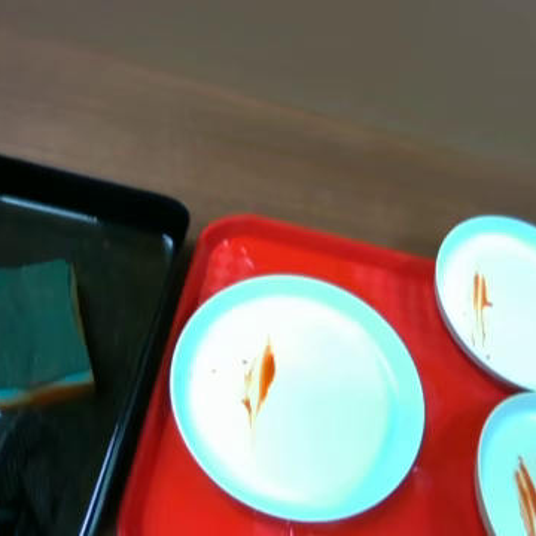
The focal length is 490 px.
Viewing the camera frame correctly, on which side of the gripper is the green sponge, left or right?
Left.

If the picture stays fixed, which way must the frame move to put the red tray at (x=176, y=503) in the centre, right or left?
Left.

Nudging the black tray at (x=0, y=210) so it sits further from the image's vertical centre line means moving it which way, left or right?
Left.

